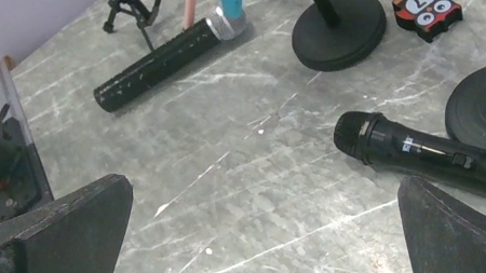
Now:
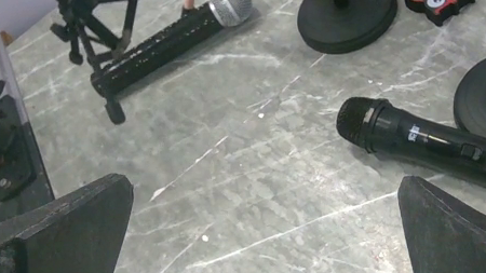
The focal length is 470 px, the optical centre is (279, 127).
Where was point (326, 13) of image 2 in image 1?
[319, 33]
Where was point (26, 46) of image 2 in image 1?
[29, 70]
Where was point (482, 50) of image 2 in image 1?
[470, 64]
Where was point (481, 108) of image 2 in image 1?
[471, 119]
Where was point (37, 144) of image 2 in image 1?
[42, 164]
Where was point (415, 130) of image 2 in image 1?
[408, 141]
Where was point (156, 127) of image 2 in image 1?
[158, 145]
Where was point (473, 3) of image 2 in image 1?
[461, 20]
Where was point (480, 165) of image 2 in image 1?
[471, 173]
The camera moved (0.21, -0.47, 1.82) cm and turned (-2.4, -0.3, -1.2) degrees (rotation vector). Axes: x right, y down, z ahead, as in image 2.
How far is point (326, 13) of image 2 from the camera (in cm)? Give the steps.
Same point in image 1: (319, 33)
Lens distortion: small
Without the rotation = (319, 33) rotated by (2.4, 0.3, 1.2) degrees = (324, 13)
Shift in x = 324 − 326 = -2 px, too small to triangulate
Estimated depth ≈ 53.1 cm
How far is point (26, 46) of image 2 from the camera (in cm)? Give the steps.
Same point in image 1: (29, 70)
Lens distortion: small
Without the rotation = (29, 70) rotated by (2.4, 0.3, 1.2) degrees = (32, 45)
Shift in x = 32 − 26 = 6 px, too small to triangulate
Estimated depth ≈ 79.7 cm
